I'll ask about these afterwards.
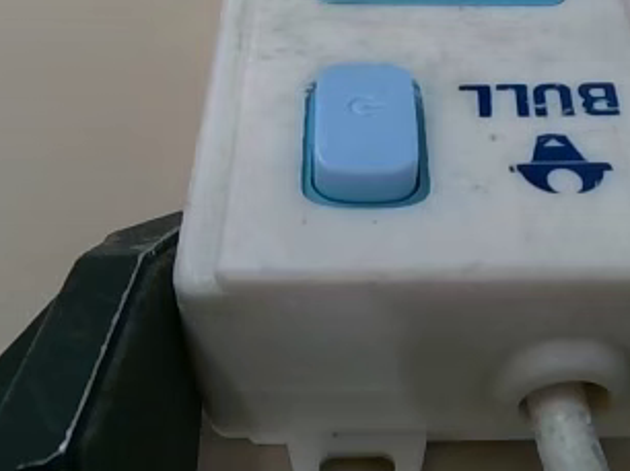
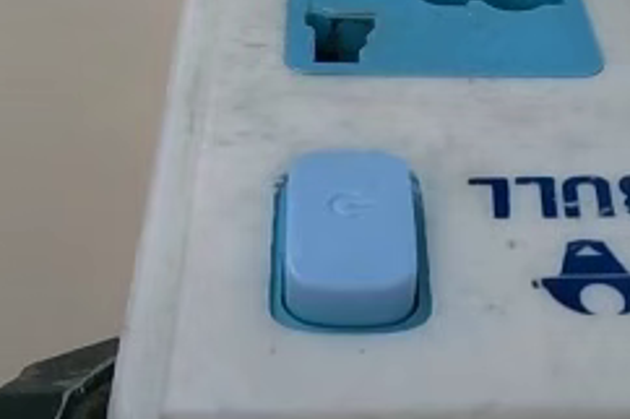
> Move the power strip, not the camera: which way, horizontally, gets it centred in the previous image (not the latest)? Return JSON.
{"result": "left"}
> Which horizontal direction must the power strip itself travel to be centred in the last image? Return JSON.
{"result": "left"}
